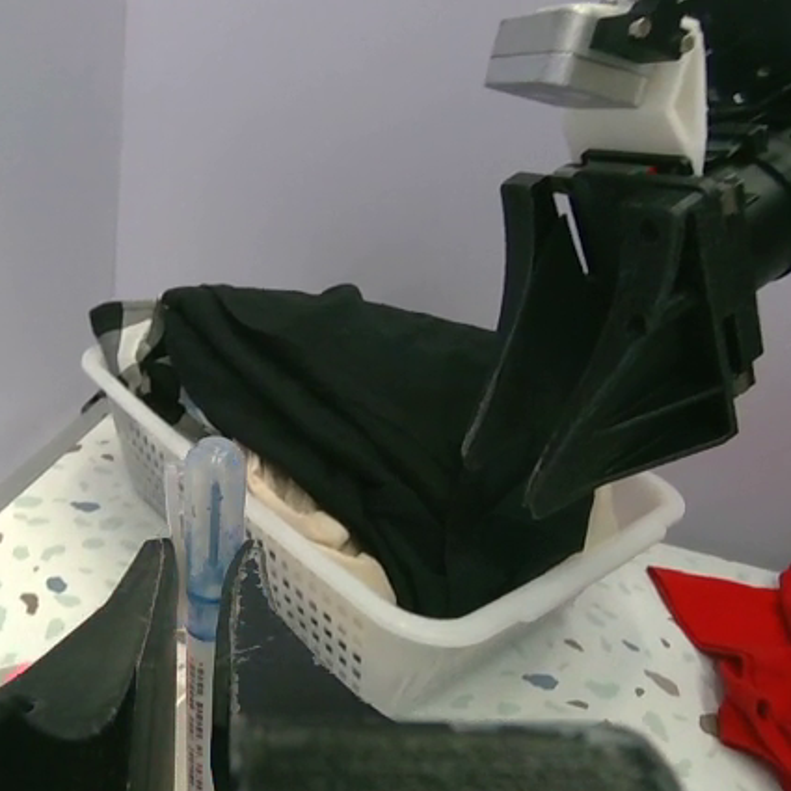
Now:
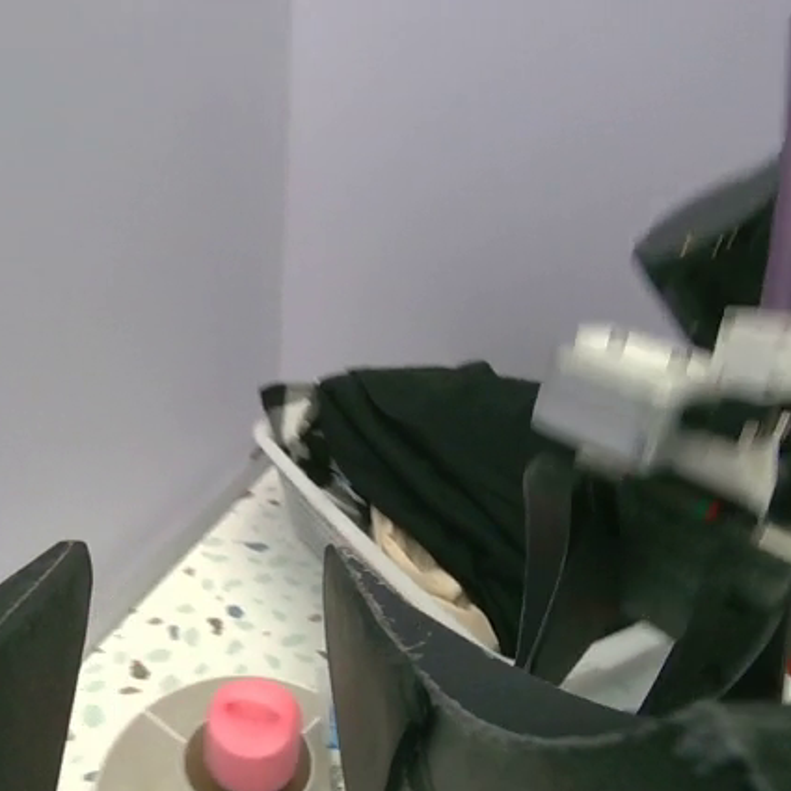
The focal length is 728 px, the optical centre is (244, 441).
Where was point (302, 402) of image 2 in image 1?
[142, 324]
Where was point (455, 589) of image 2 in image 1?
[340, 534]
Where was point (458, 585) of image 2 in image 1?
[344, 530]
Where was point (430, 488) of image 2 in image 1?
[304, 411]
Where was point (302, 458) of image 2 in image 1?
[143, 391]
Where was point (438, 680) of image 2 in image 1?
on the gripper
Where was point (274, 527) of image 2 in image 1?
[107, 484]
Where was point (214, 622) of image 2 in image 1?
[28, 599]
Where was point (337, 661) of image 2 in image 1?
on the gripper
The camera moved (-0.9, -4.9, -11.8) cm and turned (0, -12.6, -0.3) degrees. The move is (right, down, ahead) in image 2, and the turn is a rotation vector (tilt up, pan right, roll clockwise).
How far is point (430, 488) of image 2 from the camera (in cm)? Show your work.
Match in image 1: (304, 411)
Lens distortion: small
Corrected for the turn = (304, 411) rotated by (0, 12.6, 0.3) degrees = (471, 410)
Disparity in y = 410 - 488 = -78 px
Pixels from centre = 410 - 441 = -31 px
Depth = (focal length * move down - pixels from centre * move ahead) / disparity = (728 * (-4.9) - (-31) * (-11.8)) / (-78) = (-3567.2 - 365.8) / (-78) = -3933 / (-78) = 50.4 cm
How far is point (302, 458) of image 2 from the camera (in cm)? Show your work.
Match in image 1: (143, 391)
Lens distortion: small
Corrected for the turn = (143, 391) rotated by (0, 12.6, 0.3) degrees = (304, 391)
Disparity in y = 391 - 458 = -67 px
Pixels from centre = 391 - 441 = -50 px
Depth = (focal length * move down - pixels from centre * move ahead) / disparity = (728 * (-4.9) - (-50) * (-11.8)) / (-67) = (-3567.2 - 590) / (-67) = -4157.2 / (-67) = 62.0 cm
